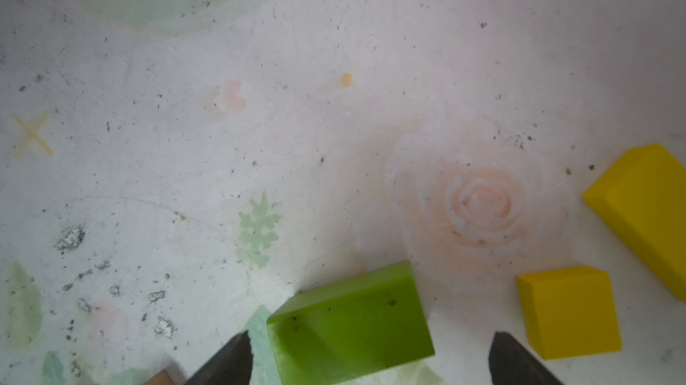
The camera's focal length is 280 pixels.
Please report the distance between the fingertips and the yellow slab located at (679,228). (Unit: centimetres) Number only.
12.7
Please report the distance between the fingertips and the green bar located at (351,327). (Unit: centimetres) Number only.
1.5
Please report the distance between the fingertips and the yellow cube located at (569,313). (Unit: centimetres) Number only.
8.2
